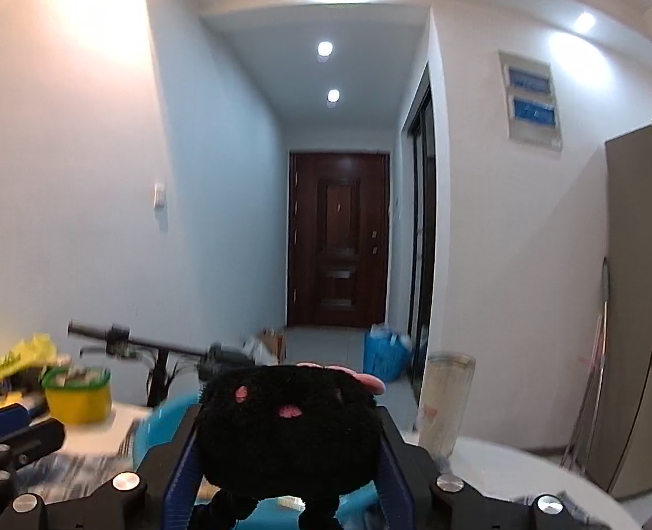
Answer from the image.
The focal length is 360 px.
Find the fluffy black hair scrunchie. Give the pixel, then the depth in feet. It may not be in the frame, in which case answer "none".
285,427, 0.3 feet
